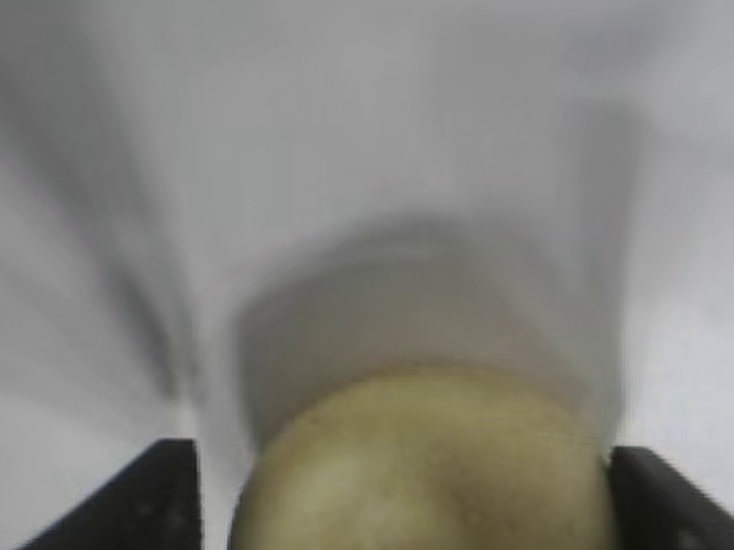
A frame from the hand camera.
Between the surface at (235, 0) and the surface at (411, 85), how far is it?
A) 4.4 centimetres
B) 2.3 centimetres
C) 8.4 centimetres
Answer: B)
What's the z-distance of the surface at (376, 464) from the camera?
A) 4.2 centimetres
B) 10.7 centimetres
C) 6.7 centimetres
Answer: B)
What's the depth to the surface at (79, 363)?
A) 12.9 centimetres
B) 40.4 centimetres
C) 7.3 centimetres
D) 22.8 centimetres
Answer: A)
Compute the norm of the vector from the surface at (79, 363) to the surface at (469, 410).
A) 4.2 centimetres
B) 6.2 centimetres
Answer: B)
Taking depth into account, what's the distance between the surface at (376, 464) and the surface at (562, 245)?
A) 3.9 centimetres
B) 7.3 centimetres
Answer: A)
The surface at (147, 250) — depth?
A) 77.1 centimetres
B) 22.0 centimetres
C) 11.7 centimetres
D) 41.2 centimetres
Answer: C)
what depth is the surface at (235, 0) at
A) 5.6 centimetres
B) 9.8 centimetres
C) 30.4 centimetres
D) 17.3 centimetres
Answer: B)
